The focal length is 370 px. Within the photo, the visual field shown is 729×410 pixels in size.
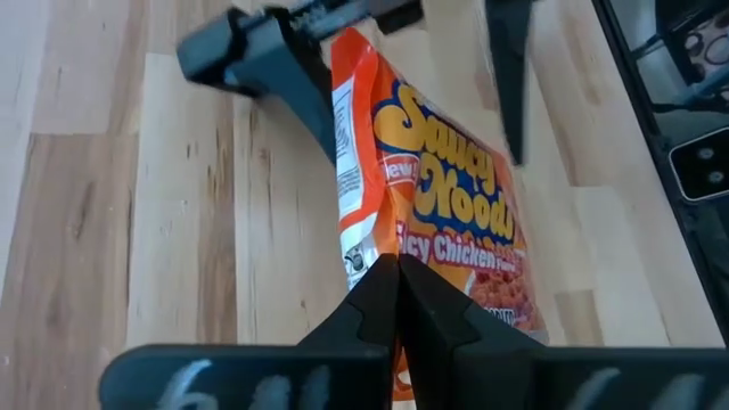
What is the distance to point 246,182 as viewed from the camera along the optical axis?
0.619 feet

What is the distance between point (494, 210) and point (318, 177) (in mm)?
94

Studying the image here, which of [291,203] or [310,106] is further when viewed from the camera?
[291,203]

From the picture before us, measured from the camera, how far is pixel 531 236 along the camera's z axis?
23.2 centimetres

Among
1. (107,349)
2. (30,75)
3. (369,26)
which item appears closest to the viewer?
(107,349)

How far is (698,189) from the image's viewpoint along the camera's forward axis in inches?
10.43

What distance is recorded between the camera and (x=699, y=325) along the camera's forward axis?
250 millimetres

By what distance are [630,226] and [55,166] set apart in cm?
34.4

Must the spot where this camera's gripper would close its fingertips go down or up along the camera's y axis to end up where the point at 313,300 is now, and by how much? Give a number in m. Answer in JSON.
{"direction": "down", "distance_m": 0.026}

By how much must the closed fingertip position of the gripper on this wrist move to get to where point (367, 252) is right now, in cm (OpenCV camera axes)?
(-1.0, -0.6, 0.2)

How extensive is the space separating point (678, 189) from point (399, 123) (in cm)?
27.3

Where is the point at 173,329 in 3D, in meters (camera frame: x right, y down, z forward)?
(-0.083, 0.052, 0.158)

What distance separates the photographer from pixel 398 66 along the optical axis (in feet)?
0.80

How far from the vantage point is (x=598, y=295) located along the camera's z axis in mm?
233

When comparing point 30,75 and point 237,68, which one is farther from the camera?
point 30,75

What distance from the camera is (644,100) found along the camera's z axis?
31.3 cm

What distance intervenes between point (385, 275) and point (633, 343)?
0.738 ft

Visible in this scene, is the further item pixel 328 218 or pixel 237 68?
pixel 328 218

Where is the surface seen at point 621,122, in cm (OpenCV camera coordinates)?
(20.7, -7.0, 29.7)

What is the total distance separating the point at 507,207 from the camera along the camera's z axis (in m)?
0.17

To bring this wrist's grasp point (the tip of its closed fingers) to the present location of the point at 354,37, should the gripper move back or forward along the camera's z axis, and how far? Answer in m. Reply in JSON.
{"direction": "forward", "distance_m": 0.018}

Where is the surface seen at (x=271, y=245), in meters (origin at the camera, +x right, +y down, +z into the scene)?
(-0.047, 0.018, 0.182)

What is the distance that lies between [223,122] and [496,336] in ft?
0.59

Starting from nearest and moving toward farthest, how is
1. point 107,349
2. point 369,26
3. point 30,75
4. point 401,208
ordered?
point 401,208 → point 107,349 → point 30,75 → point 369,26

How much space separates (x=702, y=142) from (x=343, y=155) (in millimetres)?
289

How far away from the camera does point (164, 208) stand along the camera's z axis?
0.566 ft

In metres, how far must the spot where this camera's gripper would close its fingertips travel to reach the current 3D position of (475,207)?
0.05
